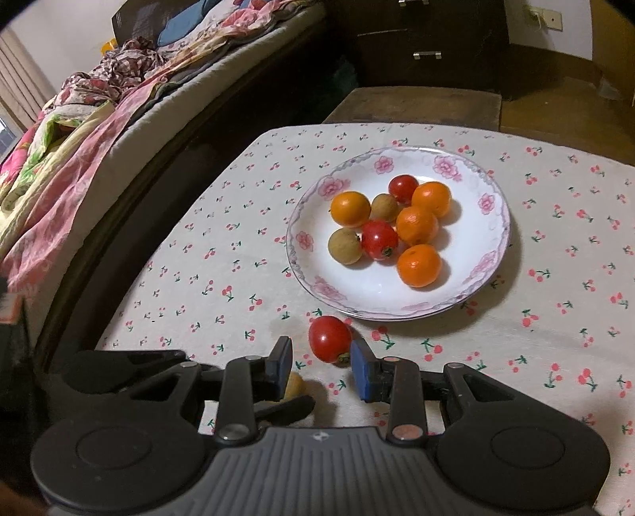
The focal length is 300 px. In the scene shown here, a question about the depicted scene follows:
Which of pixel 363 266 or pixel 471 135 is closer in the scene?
pixel 363 266

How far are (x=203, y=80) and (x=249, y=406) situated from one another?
0.564 m

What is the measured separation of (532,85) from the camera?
74.0cm

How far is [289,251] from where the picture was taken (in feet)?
0.799

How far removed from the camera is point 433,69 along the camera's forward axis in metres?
0.762

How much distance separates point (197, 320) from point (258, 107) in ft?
1.654

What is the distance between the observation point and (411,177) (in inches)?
9.83

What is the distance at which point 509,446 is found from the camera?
0.148 feet

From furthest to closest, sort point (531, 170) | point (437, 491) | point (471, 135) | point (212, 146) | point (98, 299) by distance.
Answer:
point (212, 146) > point (98, 299) > point (471, 135) > point (531, 170) > point (437, 491)

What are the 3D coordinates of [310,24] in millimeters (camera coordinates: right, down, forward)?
(-30, -749, 644)

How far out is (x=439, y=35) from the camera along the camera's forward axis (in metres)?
0.641

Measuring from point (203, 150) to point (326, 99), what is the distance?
1.668 ft

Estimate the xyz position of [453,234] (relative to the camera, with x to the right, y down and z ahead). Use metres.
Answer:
(0.113, -0.034, 0.231)

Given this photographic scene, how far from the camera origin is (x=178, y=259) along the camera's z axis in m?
0.350

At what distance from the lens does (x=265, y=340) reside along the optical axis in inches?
9.78

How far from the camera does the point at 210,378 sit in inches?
3.40

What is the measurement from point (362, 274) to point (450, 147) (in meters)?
0.190

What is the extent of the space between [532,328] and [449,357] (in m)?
0.067

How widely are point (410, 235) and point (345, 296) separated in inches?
2.71

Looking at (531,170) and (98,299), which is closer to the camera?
(531,170)

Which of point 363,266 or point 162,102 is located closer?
point 363,266

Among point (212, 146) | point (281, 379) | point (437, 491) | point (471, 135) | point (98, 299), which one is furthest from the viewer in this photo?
point (212, 146)

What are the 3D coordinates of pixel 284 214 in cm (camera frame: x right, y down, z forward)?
(-4.1, -6.9, 33.0)
